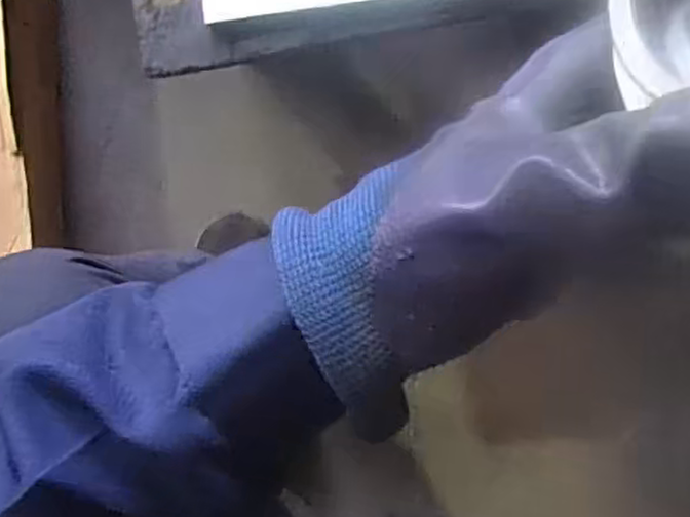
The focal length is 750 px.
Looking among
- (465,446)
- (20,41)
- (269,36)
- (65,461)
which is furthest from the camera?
(465,446)

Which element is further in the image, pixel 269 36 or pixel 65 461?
pixel 269 36

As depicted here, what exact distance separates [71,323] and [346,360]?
0.310 feet

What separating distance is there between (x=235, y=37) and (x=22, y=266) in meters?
0.234

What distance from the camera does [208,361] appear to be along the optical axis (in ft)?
0.737

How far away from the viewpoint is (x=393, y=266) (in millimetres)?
214

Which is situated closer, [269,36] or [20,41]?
[269,36]

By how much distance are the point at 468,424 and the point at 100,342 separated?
1.884ft

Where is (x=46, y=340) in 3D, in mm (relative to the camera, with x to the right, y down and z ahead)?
(-99, 27, 239)

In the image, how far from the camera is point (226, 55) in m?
0.485

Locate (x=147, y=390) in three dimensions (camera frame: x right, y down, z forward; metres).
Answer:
(-0.061, 0.040, 0.228)

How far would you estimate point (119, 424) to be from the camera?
223mm

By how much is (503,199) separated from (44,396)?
147 millimetres

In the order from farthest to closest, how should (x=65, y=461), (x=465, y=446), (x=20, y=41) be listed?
(x=465, y=446) > (x=20, y=41) > (x=65, y=461)

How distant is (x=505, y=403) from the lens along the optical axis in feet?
2.506

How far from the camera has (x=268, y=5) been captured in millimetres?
477

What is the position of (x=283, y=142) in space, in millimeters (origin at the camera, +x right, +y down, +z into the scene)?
(-68, -127, 803)

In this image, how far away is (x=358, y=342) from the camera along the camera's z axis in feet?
0.730

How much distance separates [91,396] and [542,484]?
0.608 m

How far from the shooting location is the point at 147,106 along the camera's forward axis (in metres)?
0.750

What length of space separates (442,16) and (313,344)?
0.345m

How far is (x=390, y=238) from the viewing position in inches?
8.35
